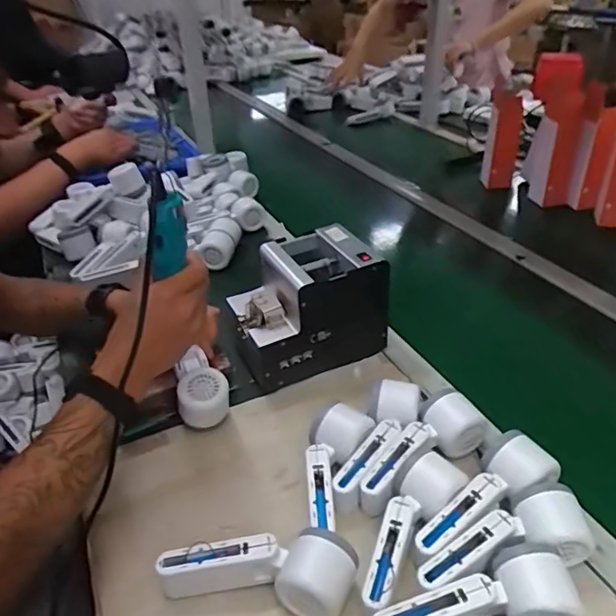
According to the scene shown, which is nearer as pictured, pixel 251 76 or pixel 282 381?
pixel 282 381

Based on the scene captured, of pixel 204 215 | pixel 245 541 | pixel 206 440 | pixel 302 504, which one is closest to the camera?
pixel 245 541

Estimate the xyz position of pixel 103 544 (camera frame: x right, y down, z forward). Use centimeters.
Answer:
(-19.2, 22.2, 50.3)

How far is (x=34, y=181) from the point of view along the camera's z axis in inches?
40.39

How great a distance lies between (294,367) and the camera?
0.662 metres

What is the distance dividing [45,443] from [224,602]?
0.204 meters

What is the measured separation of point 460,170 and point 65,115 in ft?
2.909

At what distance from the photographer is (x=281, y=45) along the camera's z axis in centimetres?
210.1

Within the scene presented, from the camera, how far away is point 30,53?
0.456 m

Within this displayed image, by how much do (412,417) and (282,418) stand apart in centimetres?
15.2

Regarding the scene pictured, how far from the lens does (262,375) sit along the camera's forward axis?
0.649 m

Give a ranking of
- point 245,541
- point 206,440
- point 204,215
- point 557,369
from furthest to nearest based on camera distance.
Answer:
point 557,369, point 204,215, point 206,440, point 245,541

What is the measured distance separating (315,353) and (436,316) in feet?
2.397

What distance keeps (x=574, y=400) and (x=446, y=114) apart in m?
0.856

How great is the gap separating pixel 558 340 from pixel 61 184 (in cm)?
108.0

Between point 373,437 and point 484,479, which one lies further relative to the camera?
point 373,437

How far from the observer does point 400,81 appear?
1.665m

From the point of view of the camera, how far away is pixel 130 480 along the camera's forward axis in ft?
1.825

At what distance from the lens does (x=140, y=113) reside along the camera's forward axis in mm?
1436

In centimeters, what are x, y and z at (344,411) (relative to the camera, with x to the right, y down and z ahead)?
(3.9, 11.0, 56.9)

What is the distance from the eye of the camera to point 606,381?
1.145 meters

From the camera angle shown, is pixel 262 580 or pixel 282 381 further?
pixel 282 381

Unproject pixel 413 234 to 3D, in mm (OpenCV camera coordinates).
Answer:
(259, -181, 1313)
